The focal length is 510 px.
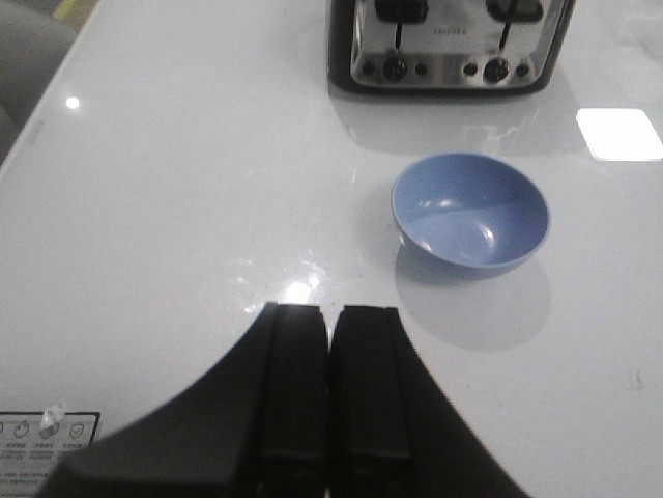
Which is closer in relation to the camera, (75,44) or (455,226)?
(455,226)

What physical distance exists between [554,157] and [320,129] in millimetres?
257

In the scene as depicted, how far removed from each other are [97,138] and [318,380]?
0.558 metres

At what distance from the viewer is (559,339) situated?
416 millimetres

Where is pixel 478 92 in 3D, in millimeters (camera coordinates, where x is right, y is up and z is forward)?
(170, 155, 596)

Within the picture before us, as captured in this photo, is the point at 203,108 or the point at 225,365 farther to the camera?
the point at 203,108

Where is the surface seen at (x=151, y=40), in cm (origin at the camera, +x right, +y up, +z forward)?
(-24.3, 24.9, 68.9)

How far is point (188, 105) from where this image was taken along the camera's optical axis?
23.81 inches

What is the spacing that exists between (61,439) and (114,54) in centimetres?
49.2

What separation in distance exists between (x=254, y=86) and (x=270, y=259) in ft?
0.865

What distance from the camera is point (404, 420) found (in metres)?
0.078

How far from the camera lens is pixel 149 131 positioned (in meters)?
0.576

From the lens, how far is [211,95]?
2.017 feet

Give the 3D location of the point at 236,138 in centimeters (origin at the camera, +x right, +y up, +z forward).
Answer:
(-10.7, 9.8, 56.9)

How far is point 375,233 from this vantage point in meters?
0.485

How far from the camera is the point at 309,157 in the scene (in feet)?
1.806

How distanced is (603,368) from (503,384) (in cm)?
8.1

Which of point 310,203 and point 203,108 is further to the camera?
point 203,108

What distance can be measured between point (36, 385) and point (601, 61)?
718mm

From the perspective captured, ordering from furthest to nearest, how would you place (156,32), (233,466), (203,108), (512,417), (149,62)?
(156,32)
(149,62)
(203,108)
(512,417)
(233,466)

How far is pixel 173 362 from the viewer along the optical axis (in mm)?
403

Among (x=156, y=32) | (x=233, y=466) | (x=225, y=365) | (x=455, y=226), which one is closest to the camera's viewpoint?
(x=233, y=466)

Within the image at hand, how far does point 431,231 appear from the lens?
48.2cm
